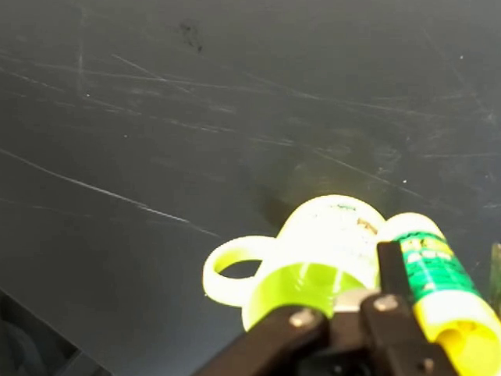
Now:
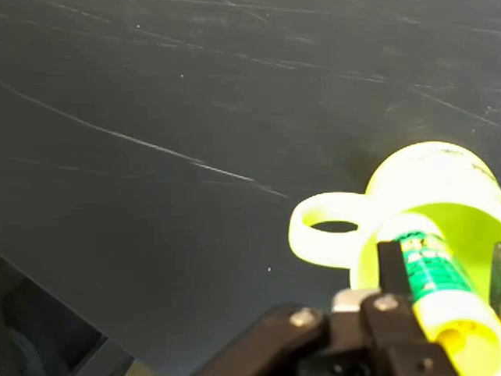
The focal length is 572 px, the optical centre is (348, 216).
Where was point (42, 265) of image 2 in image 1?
[18, 285]
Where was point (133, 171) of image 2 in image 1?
[88, 211]
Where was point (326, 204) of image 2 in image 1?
[240, 249]
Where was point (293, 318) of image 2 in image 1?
on the gripper
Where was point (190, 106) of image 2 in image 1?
[133, 160]
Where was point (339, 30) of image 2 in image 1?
[252, 102]
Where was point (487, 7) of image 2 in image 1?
[373, 87]
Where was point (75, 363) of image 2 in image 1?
[71, 354]
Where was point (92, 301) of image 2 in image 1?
[60, 316]
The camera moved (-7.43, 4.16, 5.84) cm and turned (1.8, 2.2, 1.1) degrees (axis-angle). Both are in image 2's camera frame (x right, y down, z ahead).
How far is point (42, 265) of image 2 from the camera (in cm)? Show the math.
Same point in image 1: (18, 285)
Lens distortion: small
Without the rotation = (18, 285) rotated by (-1.8, -2.2, -1.1) degrees = (-12, 312)
Parallax in x = -12 - 42 = -54 px
Pixels from centre = -12 - 348 = -360 px
Depth = (focal length * move right - pixels from centre * move ahead) / parallax = (572 * (-7.43) - (-360) * 5.84) / (-54) = (-4249.96 - (-2102.4)) / (-54) = -2147.56 / (-54) = 39.8 cm
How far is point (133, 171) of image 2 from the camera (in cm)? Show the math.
Same point in image 1: (88, 211)
Lens distortion: small
Without the rotation = (88, 211) rotated by (-1.8, -2.2, -1.1) degrees = (61, 234)
Parallax in x = 61 - 133 = -72 px
Pixels from centre = 61 - 348 = -287 px
Depth = (focal length * move right - pixels from centre * move ahead) / parallax = (572 * (-7.43) - (-287) * 5.84) / (-72) = (-4249.96 - (-1676.08)) / (-72) = -2573.88 / (-72) = 35.7 cm
